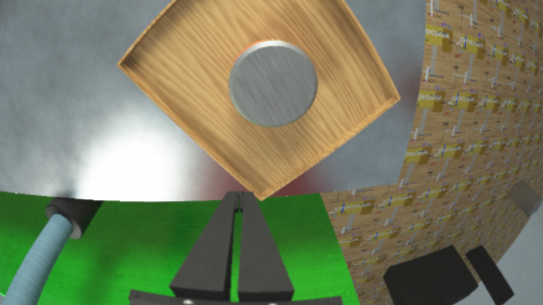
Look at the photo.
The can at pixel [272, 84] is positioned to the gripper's right.
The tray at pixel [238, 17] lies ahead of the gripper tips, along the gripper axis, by 5.1 inches.
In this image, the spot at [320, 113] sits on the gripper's right.
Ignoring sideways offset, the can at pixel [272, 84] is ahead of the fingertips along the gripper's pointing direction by 3.7 inches.
